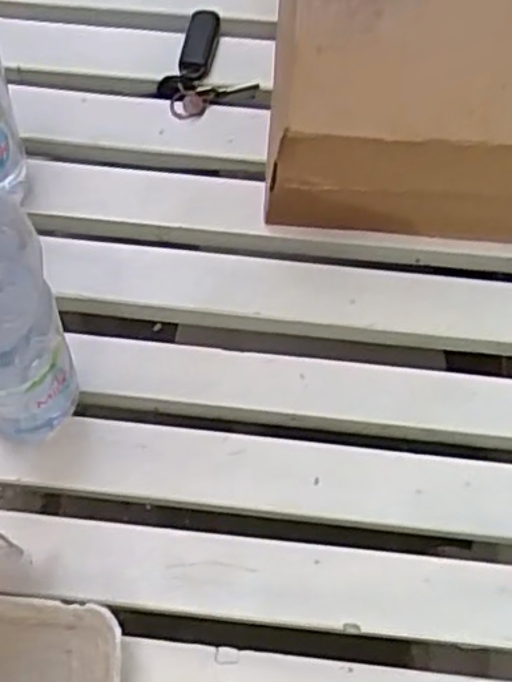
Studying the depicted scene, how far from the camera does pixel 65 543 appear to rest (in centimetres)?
47.5

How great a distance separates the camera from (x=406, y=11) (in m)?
0.545

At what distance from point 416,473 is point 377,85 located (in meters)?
0.245

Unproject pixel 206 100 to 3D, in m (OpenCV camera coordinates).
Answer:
(-0.040, -0.187, 0.639)

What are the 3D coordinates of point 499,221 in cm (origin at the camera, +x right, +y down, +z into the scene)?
(16.3, -7.9, 56.7)

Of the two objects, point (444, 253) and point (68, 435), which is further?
point (444, 253)

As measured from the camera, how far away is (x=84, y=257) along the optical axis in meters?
0.570

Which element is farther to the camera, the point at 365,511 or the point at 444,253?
the point at 444,253

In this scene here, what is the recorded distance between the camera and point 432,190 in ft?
1.760

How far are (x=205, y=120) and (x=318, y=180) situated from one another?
0.508 ft

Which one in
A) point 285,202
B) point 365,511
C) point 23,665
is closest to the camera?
point 23,665

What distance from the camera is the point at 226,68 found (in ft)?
2.139

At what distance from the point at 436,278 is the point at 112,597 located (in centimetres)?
31.6

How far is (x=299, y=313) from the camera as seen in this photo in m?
0.562

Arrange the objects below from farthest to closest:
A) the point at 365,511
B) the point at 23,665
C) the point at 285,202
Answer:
the point at 285,202 > the point at 365,511 > the point at 23,665

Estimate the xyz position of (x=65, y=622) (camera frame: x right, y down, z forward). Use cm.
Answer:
(-11.1, 16.6, 44.7)

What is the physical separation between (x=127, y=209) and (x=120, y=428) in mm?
171

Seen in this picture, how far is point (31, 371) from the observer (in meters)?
0.410

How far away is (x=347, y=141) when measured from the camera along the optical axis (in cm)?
50.0

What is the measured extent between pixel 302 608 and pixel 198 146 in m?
0.351

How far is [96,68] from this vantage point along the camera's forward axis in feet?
2.139

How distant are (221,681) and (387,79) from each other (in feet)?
1.248

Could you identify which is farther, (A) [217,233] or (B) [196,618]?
(A) [217,233]
